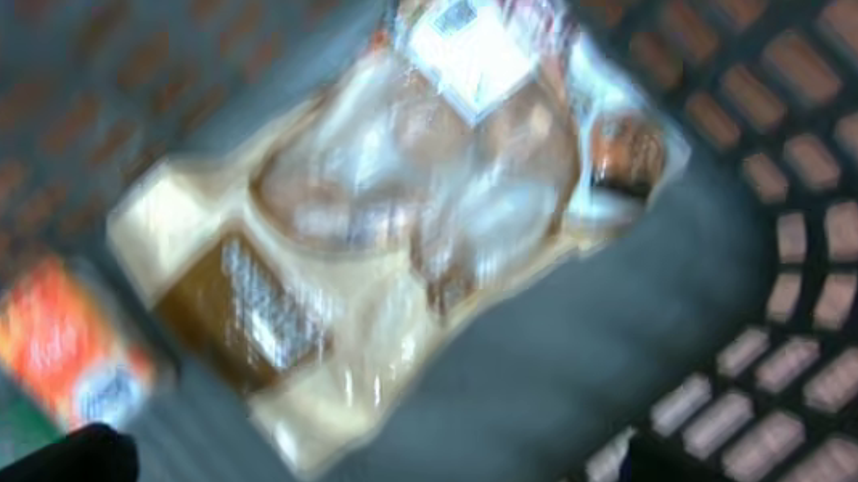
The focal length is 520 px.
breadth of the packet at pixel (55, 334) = 5.3 cm
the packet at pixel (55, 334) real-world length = 7.9 cm
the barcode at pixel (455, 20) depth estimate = 22.2 cm
